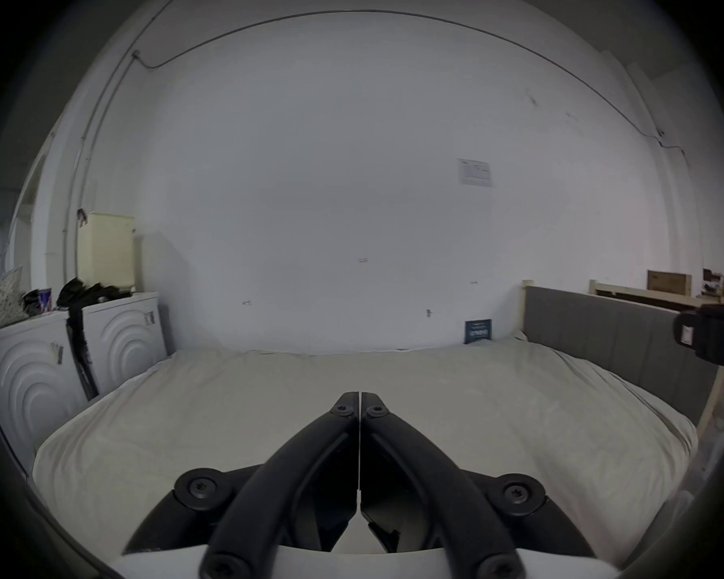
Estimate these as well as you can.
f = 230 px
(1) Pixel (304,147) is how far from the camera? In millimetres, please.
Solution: The camera is 1080 mm from pixel (304,147).
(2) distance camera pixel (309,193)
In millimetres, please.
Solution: Pixel (309,193) sits about 1109 mm away.
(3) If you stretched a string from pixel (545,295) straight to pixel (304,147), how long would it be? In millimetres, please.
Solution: Roughly 1491 mm in a straight line.
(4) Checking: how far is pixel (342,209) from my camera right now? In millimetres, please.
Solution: Looks like 1122 mm.
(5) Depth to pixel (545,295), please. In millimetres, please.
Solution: Around 928 mm.
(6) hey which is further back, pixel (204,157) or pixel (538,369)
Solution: Pixel (204,157), it's more distant.
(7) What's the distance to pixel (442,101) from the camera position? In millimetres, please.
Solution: 1060 mm, roughly.
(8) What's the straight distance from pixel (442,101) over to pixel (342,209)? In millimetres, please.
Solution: It's about 965 mm.
